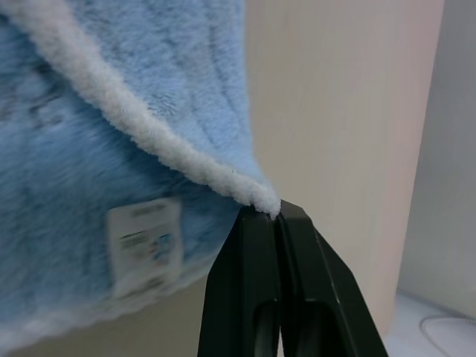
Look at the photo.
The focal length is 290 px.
What's the small white tag @ 144,230's width in metres? No need to be exact.
0.02
Estimate how far from the lens the towel @ 116,126 is. Give it in metres. No need to be exact.
0.07
